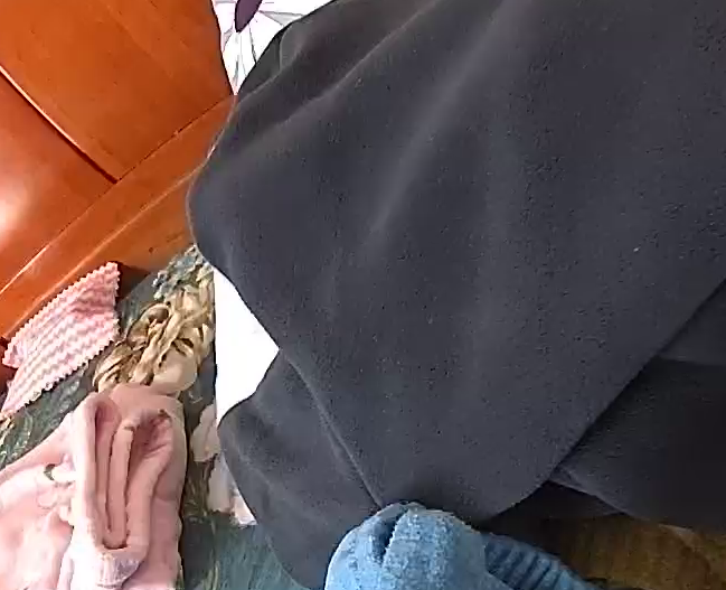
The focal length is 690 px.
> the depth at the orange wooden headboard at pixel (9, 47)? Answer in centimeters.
65.9
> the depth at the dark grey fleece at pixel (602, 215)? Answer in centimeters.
14.7
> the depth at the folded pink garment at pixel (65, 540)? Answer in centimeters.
42.9
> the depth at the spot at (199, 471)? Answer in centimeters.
50.8
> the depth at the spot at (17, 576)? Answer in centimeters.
43.9
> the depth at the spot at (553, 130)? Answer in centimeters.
15.8
